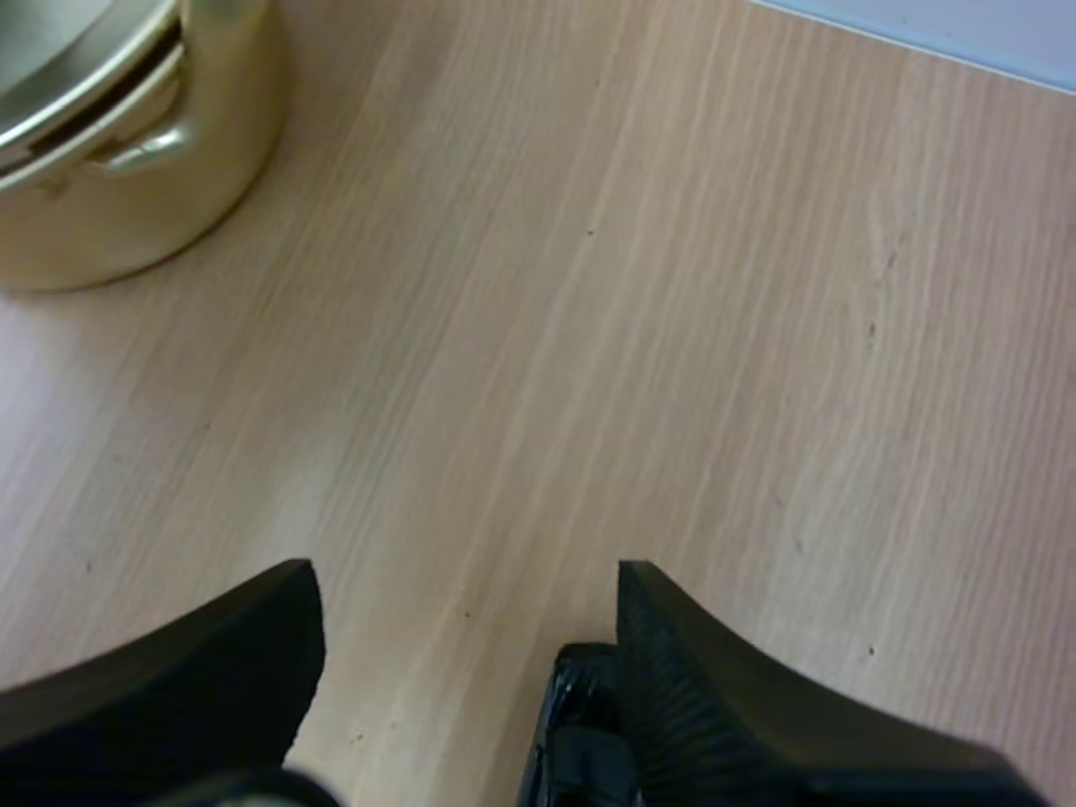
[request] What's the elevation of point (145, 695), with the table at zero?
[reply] 10.0 centimeters.
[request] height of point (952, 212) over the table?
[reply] 0.0 centimeters.
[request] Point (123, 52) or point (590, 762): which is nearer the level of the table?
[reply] Point (590, 762).
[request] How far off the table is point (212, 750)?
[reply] 8.4 centimeters.
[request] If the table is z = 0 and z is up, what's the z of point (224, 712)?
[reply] 8.2 centimeters.
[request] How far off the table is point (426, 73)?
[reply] 0.0 centimeters.
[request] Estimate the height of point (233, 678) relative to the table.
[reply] 8.0 centimeters.
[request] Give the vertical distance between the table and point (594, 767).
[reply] 2.0 centimeters.
